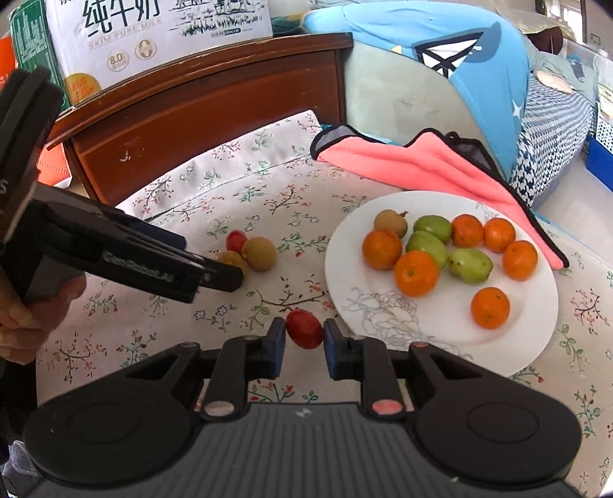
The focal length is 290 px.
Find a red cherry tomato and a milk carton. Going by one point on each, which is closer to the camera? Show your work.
Red cherry tomato: at (304, 328), depth ≈ 13.1 cm
Milk carton: at (153, 34), depth ≈ 25.5 cm
Comparison: 13.1 < 25.5
Closer to the camera: red cherry tomato
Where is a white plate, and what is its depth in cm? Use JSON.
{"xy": [383, 318], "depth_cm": 18.4}
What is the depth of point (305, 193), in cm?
32.2
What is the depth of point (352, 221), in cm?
25.7
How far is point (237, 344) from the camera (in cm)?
9.0
